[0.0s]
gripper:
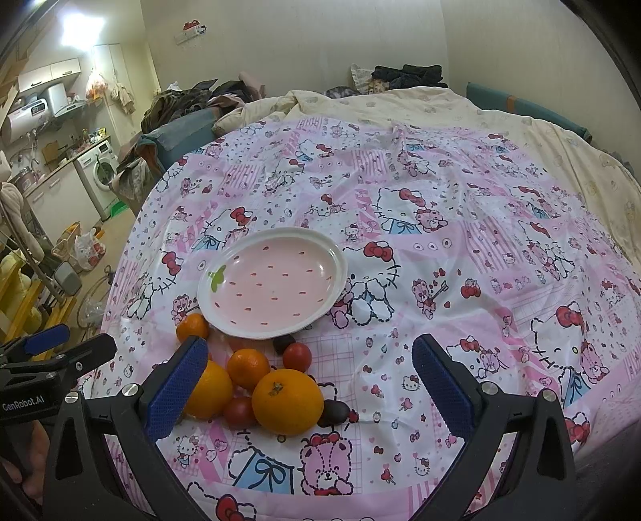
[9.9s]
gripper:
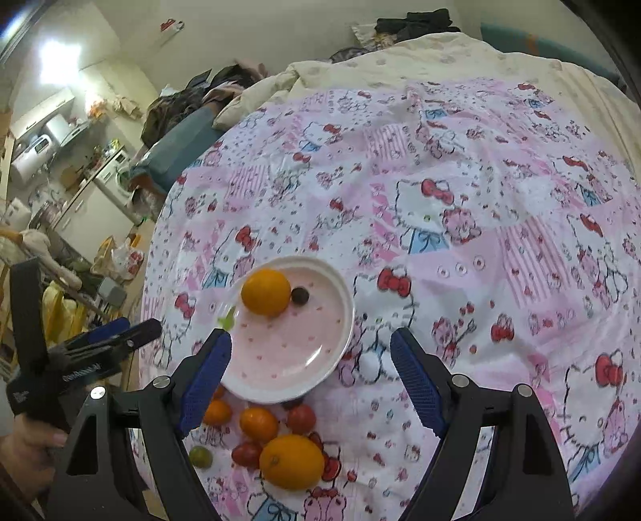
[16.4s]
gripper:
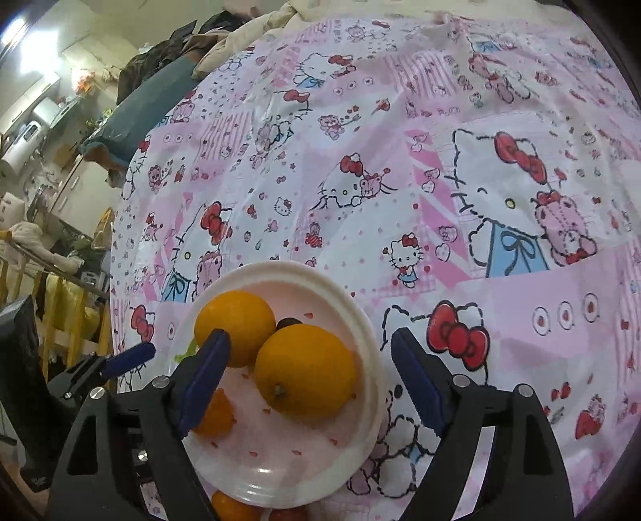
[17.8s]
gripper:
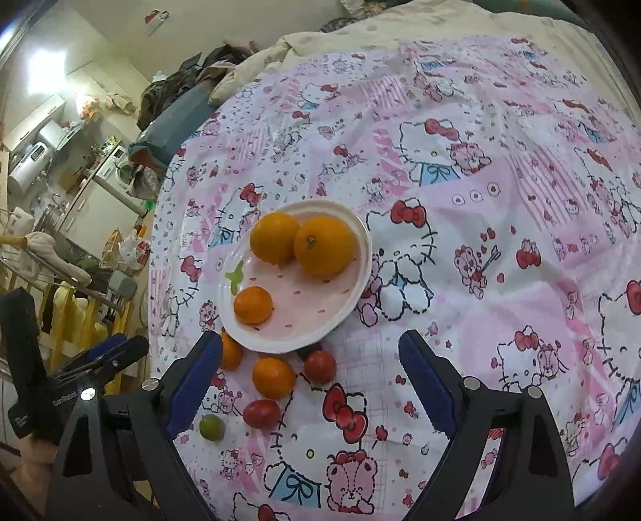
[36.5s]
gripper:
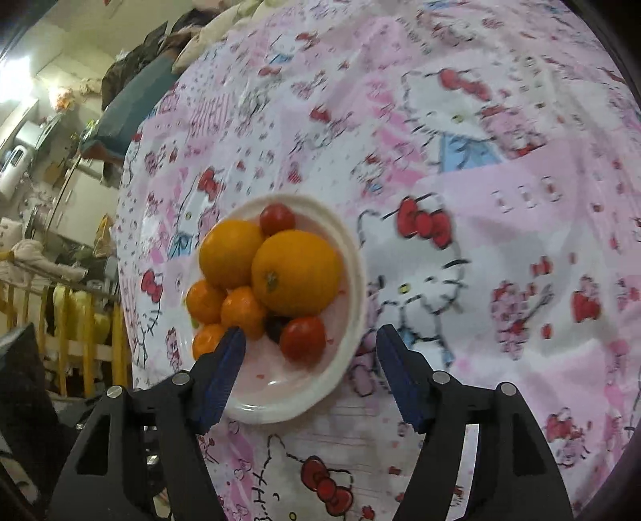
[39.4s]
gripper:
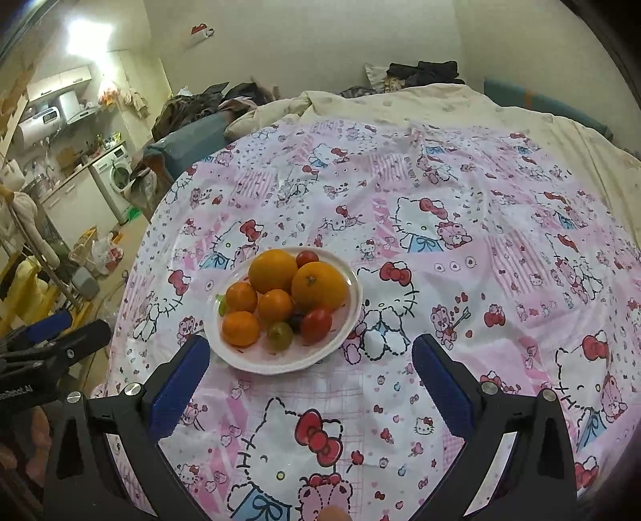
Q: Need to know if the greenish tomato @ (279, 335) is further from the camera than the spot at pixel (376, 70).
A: No.
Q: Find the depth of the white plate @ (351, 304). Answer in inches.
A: 10.9 inches.
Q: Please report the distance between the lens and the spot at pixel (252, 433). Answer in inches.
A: 7.9 inches.
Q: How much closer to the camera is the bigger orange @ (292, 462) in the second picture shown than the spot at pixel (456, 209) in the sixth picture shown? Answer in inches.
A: 7.3 inches.
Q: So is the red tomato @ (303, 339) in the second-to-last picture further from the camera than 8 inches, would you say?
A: No.
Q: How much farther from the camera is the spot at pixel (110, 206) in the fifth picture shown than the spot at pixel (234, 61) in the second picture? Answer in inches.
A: 33.8 inches.
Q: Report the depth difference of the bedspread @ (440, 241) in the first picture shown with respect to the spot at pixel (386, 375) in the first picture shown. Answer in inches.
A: 4.3 inches.
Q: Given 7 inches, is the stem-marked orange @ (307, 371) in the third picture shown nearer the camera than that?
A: Yes.
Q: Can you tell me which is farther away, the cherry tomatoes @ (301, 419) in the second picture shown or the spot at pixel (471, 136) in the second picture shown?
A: The spot at pixel (471, 136) in the second picture shown.
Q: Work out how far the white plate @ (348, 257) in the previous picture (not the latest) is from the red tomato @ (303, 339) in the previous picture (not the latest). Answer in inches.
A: 2.5 inches.
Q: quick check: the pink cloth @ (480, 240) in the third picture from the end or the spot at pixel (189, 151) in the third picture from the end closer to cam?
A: The pink cloth @ (480, 240) in the third picture from the end.
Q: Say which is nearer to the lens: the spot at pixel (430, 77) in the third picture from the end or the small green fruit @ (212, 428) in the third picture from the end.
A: The small green fruit @ (212, 428) in the third picture from the end.
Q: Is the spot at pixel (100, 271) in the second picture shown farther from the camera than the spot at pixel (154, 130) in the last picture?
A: Yes.
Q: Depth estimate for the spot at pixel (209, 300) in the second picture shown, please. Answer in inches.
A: 14.3 inches.
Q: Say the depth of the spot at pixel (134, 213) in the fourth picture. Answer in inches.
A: 86.2 inches.
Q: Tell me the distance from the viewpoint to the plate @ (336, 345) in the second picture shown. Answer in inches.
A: 10.1 inches.
